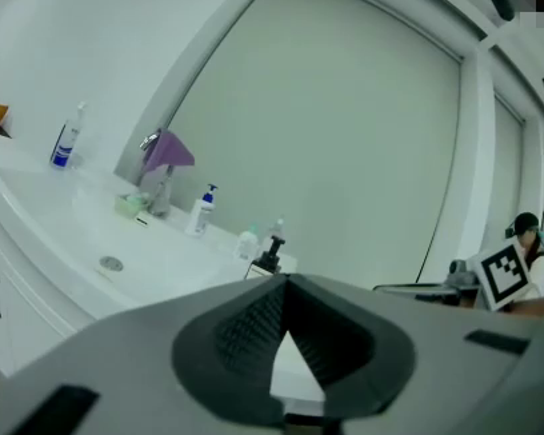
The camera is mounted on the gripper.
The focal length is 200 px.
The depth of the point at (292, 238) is 91.7 cm.
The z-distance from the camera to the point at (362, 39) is 84.1 cm.
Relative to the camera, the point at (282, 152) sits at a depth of 87.9 cm.
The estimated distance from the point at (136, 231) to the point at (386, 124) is 119.8 cm.
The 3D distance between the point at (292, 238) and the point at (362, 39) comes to 123.7 cm.
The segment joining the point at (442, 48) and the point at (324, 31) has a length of 100.1 cm.
